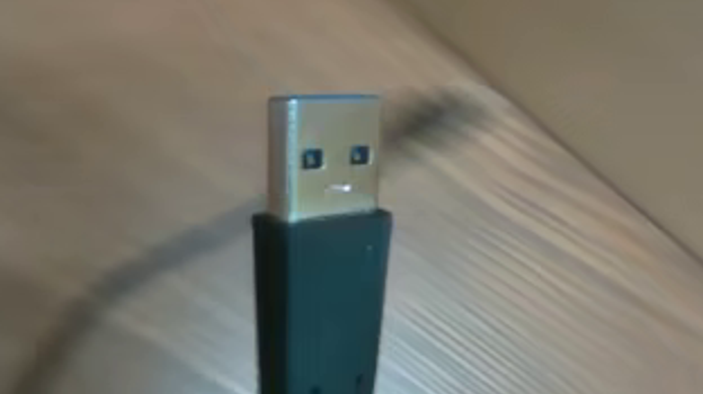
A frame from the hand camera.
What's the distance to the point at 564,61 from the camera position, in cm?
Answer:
Estimated at 28.5 cm.
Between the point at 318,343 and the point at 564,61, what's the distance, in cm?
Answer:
Roughly 22.9 cm.
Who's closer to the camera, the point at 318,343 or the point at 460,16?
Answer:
the point at 318,343
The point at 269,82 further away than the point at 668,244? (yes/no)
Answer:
No.
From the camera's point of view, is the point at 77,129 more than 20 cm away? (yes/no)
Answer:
Yes.
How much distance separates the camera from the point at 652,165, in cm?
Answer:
Around 30.4 cm.
